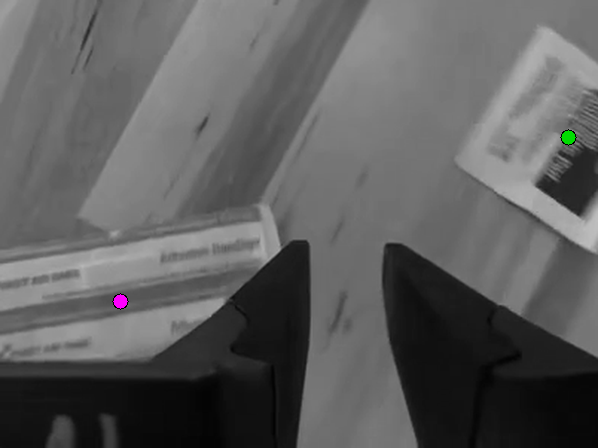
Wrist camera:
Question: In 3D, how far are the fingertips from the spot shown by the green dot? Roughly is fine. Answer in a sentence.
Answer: The gap between the jaw tips and the spot shown by the green dot is about 4 inches.

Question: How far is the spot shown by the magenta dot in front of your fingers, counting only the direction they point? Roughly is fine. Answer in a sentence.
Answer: Along the tool axis, the spot shown by the magenta dot sits beyond the tool tip by 1 inch.

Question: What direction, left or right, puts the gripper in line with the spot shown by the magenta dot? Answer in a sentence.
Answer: Relative to the gripper, the spot shown by the magenta dot is on the left.

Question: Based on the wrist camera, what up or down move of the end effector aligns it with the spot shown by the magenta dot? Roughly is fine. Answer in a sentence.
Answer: Viewed through the wrist-mounted camera, the spot shown by the magenta dot is displaced vertically from the gripper's boresight by 1 inch down.

